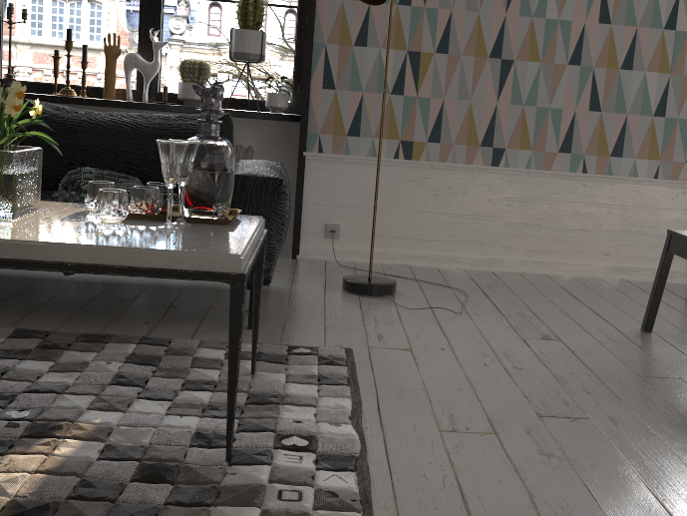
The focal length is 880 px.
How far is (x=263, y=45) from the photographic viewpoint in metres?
4.78

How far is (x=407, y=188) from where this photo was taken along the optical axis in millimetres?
4936

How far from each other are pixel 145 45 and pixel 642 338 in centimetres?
312

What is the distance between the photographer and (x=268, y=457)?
211 centimetres

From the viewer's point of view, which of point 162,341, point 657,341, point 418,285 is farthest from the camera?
point 418,285

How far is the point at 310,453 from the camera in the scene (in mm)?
2157

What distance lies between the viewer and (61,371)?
2691mm

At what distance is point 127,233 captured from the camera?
219 cm

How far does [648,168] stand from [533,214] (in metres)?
0.71

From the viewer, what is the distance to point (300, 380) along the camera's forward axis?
2727 mm

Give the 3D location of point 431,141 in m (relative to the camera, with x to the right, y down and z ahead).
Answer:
(0.49, -0.65, 4.90)

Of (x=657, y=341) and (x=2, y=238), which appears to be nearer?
(x=2, y=238)

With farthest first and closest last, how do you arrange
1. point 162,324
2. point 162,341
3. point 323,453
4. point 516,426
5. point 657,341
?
point 657,341, point 162,324, point 162,341, point 516,426, point 323,453

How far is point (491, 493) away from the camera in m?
2.04

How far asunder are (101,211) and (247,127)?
9.47 feet

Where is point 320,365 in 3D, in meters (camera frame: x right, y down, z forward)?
(-0.07, 0.35, 2.90)

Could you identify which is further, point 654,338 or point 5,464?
point 654,338

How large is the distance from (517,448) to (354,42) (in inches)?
119

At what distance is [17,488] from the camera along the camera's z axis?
6.17 ft

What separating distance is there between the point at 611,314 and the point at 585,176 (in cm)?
114

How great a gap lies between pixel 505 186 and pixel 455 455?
290 centimetres

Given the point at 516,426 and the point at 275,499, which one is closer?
the point at 275,499

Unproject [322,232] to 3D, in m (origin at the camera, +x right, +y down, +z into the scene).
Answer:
(-0.12, -0.15, 4.97)
